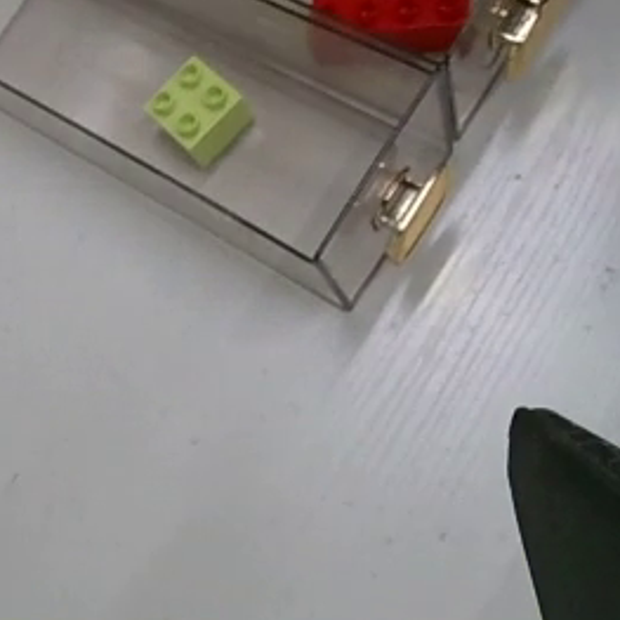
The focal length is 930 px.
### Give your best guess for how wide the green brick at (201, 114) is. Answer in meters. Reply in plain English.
The true width of the green brick at (201, 114) is 0.037 m.

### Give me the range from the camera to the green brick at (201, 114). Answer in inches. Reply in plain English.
The estimated depth of the green brick at (201, 114) from the camera is 14.9 in.

